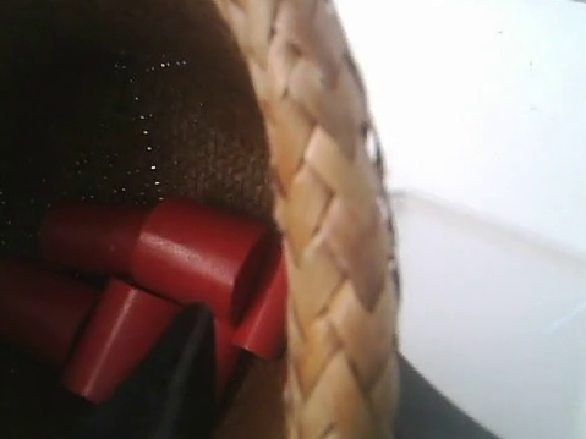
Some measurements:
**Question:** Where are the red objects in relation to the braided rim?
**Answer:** They are inside the container, to the left of the braided rim.

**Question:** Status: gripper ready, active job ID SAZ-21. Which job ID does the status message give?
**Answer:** The active job ID is SAZ-21.

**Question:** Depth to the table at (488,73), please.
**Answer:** 0.528 m

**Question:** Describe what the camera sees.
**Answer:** A woven basket with a braided, straw-coloured rim fills much of the view, and several red, smooth, rounded pieces lie inside it. A dark, blurry shape intrudes at the bottom, probably part of the gripper. To the right is a bright white surface.

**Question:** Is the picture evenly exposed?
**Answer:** No, the left is dark and the right is very bright.

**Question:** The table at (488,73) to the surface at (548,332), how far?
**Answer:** 0.228 m

